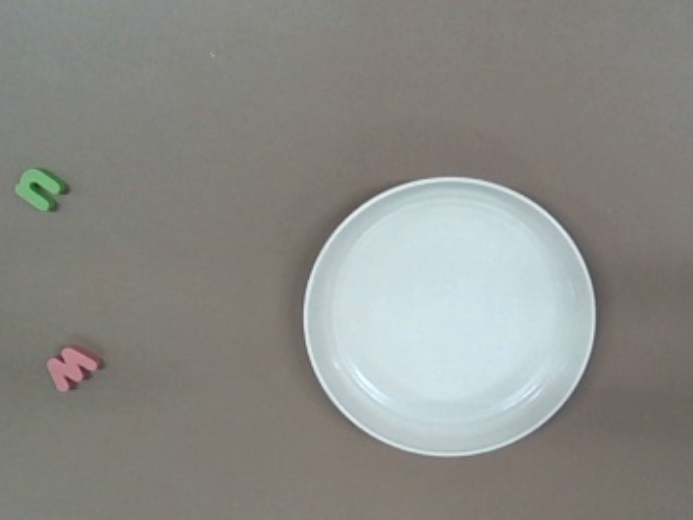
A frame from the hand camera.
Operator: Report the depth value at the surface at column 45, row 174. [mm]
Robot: ~535 millimeters
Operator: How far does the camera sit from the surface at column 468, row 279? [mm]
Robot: ~518 millimeters
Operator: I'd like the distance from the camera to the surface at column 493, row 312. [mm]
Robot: ~521 millimeters
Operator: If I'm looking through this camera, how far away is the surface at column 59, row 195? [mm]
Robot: ~543 millimeters
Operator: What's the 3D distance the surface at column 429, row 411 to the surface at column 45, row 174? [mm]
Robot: ~304 millimeters
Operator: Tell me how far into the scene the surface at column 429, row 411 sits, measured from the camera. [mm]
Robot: ~540 millimeters
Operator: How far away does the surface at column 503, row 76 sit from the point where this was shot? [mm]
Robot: ~491 millimeters
